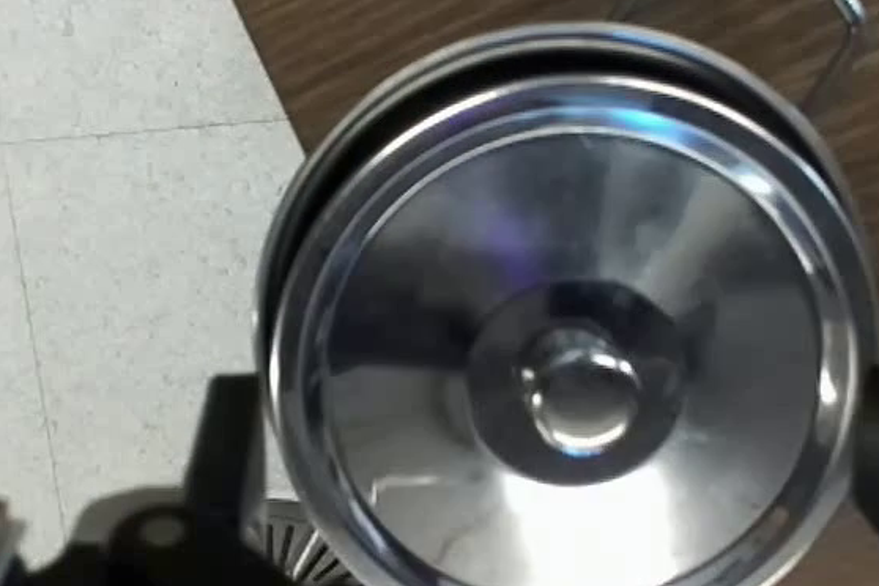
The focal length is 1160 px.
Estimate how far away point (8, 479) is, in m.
1.01
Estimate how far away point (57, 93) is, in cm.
91.2
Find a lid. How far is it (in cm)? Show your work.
Position in the image: (566, 361)
Endpoints: (277, 317), (847, 408)
Apparent size = √((847 − 277)² + (408 − 317)²) = 577 px
Actual size ≈ 8.3 cm
Distance = focal length × actual size ÷ apparent size = 1160 × 8.3 ÷ 577 = 16.7 cm
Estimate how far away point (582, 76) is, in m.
0.16
